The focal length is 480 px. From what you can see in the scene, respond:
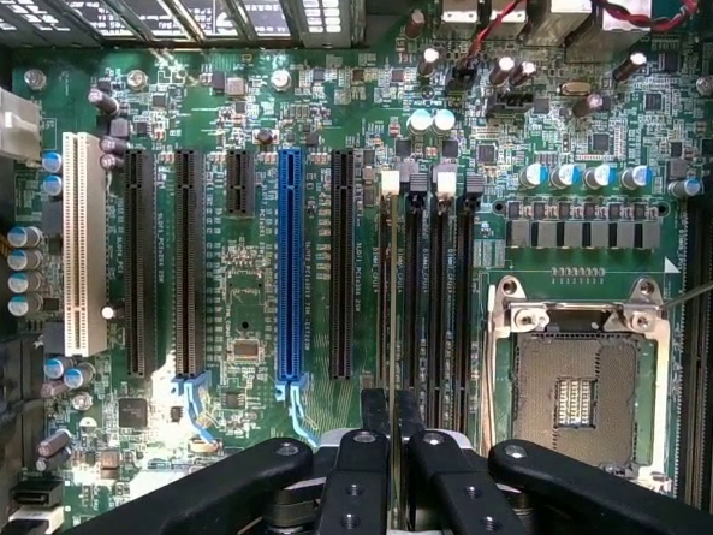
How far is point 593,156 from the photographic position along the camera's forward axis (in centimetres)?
19.1

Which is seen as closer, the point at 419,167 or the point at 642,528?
the point at 642,528

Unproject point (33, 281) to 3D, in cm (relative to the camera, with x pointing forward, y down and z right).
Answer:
(18.6, 0.6, -13.0)

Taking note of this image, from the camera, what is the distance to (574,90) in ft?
0.61

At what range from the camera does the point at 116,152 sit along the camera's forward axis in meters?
0.18

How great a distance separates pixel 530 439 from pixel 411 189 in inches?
4.44

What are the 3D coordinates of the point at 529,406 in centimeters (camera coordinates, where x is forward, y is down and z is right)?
(19.3, 5.7, 7.1)

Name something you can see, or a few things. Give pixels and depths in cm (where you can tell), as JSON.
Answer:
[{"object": "ram", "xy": [393, 314]}, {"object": "CPU socket", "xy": [576, 397], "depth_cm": 19.3}]

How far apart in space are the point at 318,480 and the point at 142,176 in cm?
13.6

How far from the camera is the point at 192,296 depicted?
0.18 metres

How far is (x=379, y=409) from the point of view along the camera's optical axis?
0.13m

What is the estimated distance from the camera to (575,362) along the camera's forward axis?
19.2cm

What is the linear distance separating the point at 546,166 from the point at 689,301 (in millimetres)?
80

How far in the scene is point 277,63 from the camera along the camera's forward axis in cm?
18.9

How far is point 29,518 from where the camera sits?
187mm

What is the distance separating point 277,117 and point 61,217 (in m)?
0.10
